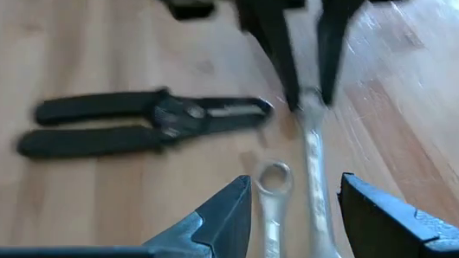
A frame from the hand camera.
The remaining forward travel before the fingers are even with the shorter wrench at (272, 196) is 4.4 centimeters.
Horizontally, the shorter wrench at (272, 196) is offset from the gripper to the left.
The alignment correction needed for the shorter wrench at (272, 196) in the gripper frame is 1.0 centimeters left and 3.3 centimeters down.
